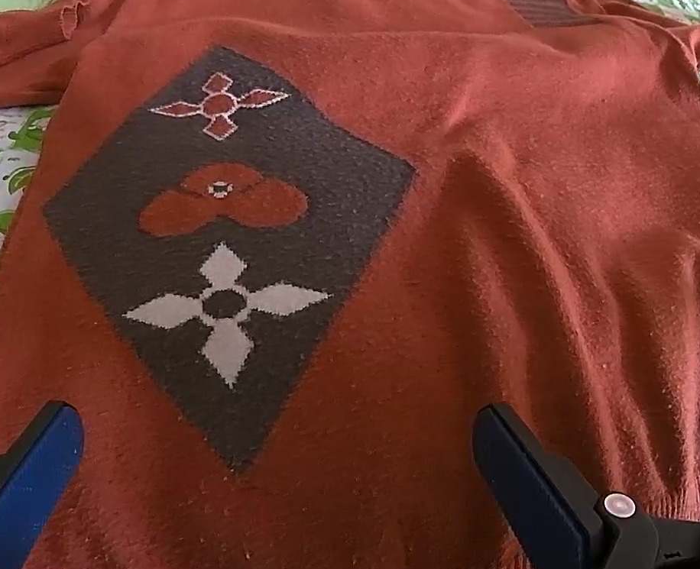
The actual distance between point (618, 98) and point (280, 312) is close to 29.0 cm.
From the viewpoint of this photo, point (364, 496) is 13.2 cm away.
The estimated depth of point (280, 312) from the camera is 16.3 cm.
